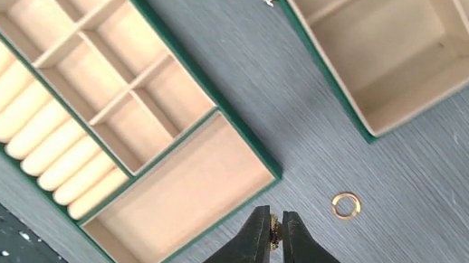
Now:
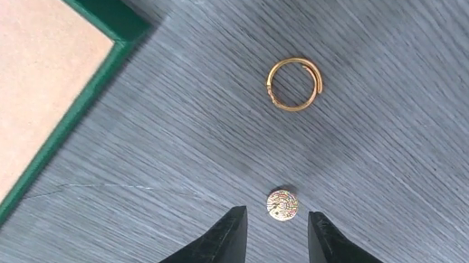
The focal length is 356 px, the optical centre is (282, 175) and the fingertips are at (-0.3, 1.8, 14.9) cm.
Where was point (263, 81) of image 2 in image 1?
[330, 202]
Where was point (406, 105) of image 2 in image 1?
[401, 224]
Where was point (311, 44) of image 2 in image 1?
[356, 187]
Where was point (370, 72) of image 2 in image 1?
[384, 205]
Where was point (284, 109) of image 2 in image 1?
[339, 217]
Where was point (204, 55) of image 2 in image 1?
[305, 186]
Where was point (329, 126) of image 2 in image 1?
[360, 230]
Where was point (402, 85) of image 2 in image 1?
[400, 213]
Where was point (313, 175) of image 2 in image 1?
[347, 256]
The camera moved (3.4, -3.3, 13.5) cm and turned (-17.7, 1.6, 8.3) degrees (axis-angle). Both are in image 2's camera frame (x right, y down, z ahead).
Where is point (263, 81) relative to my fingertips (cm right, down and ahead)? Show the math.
In image 1: (330, 202)
Lens distortion: small
With the camera's turn undone = (330, 202) rotated by (17.7, -1.6, -8.3) degrees = (316, 84)
Shift in x = 316 - 263 = 53 px
Pixels from centre = 316 - 282 = 34 px
Depth = (focal length * move right - pixels from centre * move ahead) / shift = (356 * 3.4 - 34 * 13.5) / 53 = (1210.4 - 459) / 53 = 751.4 / 53 = 14.2 cm
Right of the camera = (x - centre x) * depth / focal length = (263 - 282) * 14.2 / 356 = -0.8 cm
Down from the camera = (y - centre y) * depth / focal length = (81 - 175) * 14.2 / 356 = -3.7 cm
From the fingertips = (right, down, depth) - fingertips = (-0.8, -3.7, 14.2) - (-0.3, 1.8, 14.9) = (-0.5, -5.5, -0.7) cm
Would the fingertips close on that exact spot? no
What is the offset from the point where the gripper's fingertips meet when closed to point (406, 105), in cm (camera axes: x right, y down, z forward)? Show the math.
In image 1: (401, 224)
Lens distortion: small, but the shift is too small to rely on once the turn is undone
Depth ≈ 14.8 cm
Right of the camera = (x - centre x) * depth / focal length = (406 - 282) * 14.8 / 356 = 5.2 cm
Down from the camera = (y - centre y) * depth / focal length = (105 - 175) * 14.8 / 356 = -2.9 cm
From the fingertips = (right, down, depth) - fingertips = (5.2, -2.9, 14.8) - (-0.3, 1.8, 14.9) = (5.5, -4.7, -0.1) cm
Would the fingertips close on that exact spot? no
